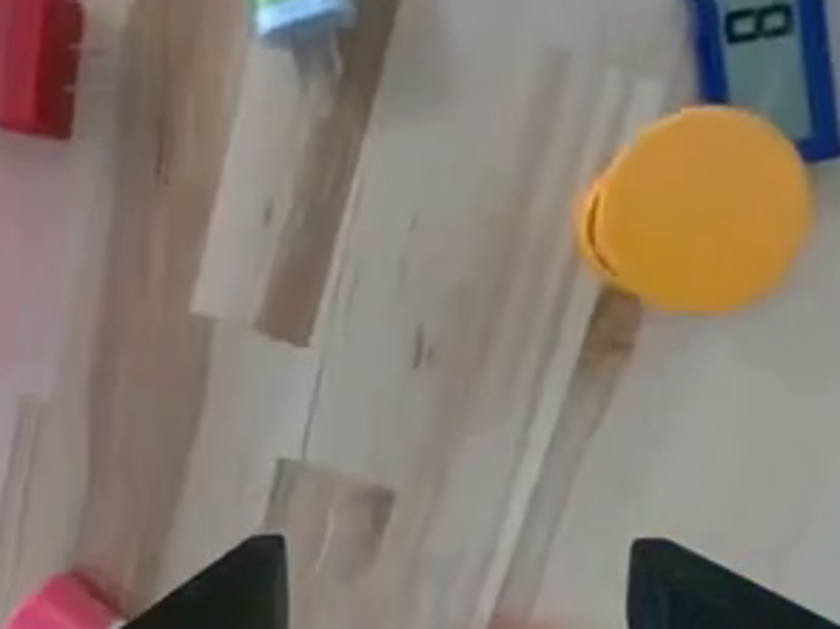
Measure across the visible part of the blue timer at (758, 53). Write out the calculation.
Actual span: about 3.7 cm
Endpoints: (696, 61), (829, 46)
Apparent span = sqrt((829 - 696)^2 + (61 - 46)^2) = 134 px
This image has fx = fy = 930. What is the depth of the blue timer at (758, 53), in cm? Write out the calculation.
Distance = focal length * actual span / apparent span = 930 * 3.7 / 134 = 25.7 cm
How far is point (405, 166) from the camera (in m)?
0.302
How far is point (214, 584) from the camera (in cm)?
9.0
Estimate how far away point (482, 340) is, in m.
0.309
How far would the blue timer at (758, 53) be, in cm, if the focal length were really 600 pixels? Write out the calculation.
Distance = focal length * actual span / apparent span = 600 * 3.7 / 134 = 16.6 cm
